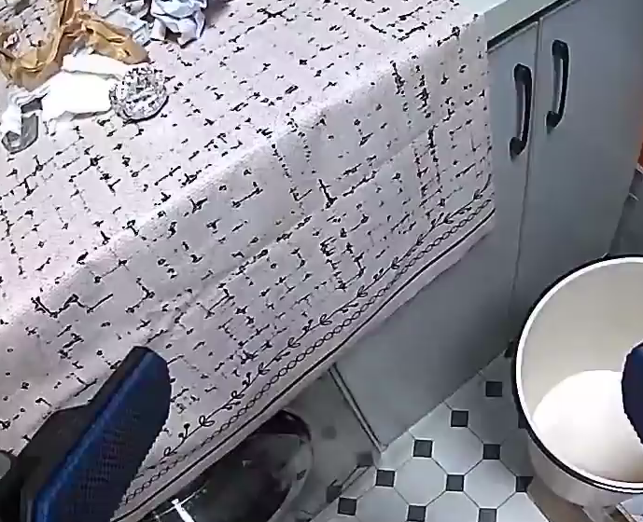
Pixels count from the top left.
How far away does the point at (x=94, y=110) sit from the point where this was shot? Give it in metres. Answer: Its depth is about 0.443 m.
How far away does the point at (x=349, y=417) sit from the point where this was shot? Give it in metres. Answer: Its depth is about 0.860 m.
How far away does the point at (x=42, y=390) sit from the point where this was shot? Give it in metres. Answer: Its depth is about 0.407 m.
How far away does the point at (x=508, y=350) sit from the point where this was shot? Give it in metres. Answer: Its depth is about 1.196 m.
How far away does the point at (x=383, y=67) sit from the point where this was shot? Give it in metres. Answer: Its depth is about 0.405 m.
